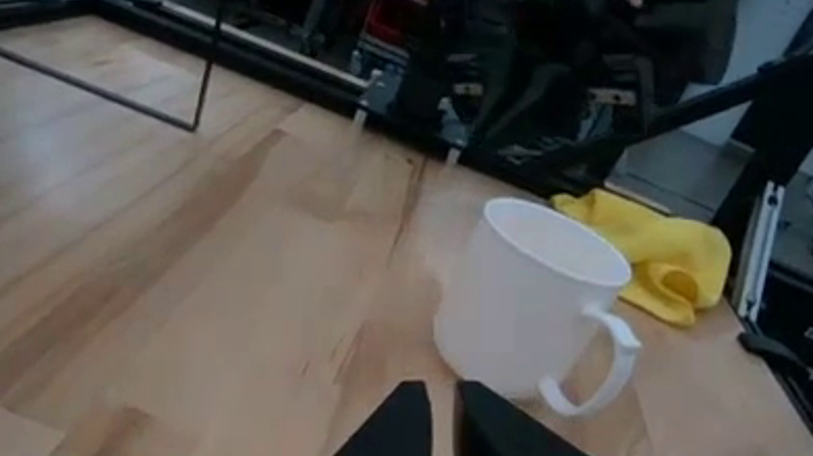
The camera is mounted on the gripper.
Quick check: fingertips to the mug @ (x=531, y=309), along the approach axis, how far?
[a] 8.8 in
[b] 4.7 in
a
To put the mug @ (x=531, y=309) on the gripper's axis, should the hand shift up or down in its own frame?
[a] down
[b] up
a
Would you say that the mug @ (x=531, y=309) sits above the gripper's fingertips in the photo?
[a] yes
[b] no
a
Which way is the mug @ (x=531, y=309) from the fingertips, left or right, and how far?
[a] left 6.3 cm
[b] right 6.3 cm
b
